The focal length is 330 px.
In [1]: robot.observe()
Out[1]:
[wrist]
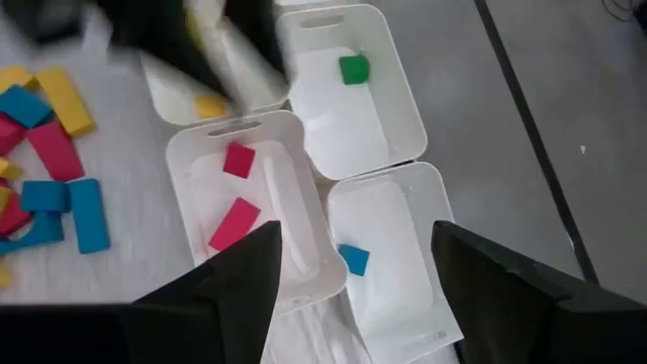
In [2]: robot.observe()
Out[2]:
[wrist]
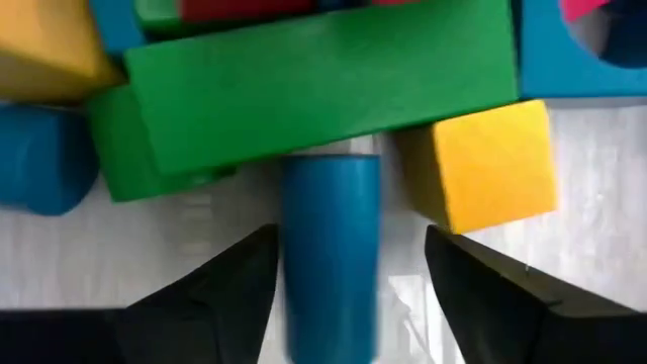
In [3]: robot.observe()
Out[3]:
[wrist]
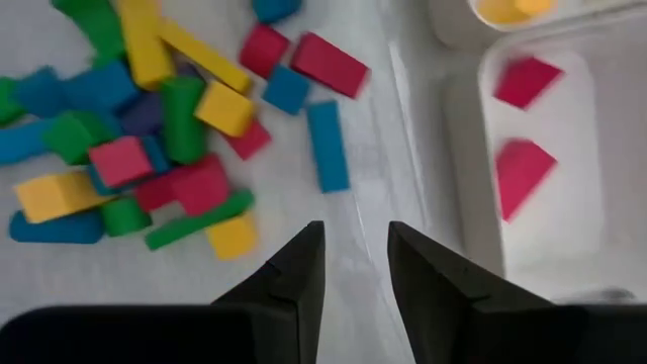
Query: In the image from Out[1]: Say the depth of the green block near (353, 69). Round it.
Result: About 44 cm
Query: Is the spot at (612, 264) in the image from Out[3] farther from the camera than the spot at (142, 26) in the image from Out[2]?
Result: Yes
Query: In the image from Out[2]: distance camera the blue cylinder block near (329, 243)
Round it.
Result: About 9 cm
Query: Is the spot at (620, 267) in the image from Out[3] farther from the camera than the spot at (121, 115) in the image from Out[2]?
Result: Yes
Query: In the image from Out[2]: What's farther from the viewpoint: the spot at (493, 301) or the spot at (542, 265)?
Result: The spot at (542, 265)
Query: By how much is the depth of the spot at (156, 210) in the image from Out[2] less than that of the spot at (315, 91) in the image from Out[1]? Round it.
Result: 33 cm
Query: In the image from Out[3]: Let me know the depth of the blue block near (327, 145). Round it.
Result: About 27 cm
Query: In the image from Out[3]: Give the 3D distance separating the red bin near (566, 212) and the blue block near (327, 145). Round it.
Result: About 22 cm
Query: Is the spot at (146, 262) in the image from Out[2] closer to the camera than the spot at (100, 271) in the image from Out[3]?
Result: Yes
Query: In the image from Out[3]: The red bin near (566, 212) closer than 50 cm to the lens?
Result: Yes
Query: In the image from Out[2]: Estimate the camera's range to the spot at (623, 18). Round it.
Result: About 11 cm
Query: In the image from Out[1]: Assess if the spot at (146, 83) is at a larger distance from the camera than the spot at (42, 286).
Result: Yes
